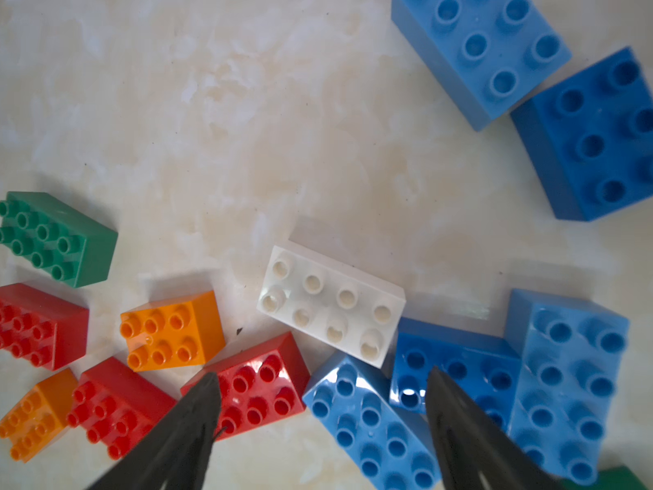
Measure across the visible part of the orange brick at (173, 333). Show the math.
Physical size: about 5.3 cm
Endpoints: (126, 342), (220, 325)
Apparent size = sqrt((220 - 126)^2 + (342 - 325)^2) = 96 px
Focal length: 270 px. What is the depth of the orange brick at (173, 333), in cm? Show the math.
Depth = focal length * physical size / apparent size = 270 * 5.3 / 96 = 14.9 cm
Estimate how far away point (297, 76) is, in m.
0.14
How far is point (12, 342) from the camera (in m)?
0.17
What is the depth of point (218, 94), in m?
0.15
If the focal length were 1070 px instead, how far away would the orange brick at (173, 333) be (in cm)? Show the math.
Depth = focal length * physical size / apparent size = 1070 * 5.3 / 96 = 59.1 cm
